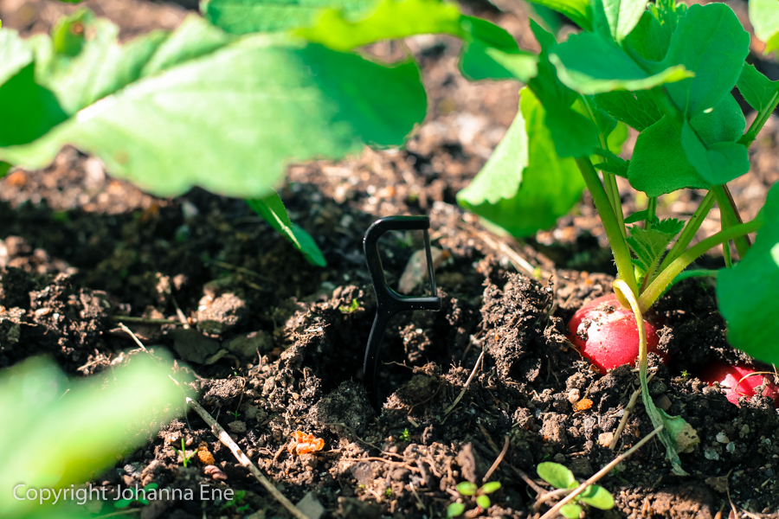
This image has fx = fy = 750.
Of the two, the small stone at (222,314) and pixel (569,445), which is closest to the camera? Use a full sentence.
The small stone at (222,314) and pixel (569,445) differ in depth, and the closer of them is pixel (569,445).

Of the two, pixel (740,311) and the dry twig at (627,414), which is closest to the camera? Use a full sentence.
Pixel (740,311) and the dry twig at (627,414) differ in depth, and the closer of them is pixel (740,311).

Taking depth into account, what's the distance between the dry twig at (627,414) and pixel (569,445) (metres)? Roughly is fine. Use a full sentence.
The actual distance between the dry twig at (627,414) and pixel (569,445) is close to 0.02 metres.

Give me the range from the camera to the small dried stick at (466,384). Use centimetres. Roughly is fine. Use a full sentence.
The distance from the camera to the small dried stick at (466,384) is 21 centimetres.

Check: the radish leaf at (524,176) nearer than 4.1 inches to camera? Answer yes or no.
No

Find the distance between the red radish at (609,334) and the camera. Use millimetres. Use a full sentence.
Measured from the camera, the red radish at (609,334) is 211 millimetres away.

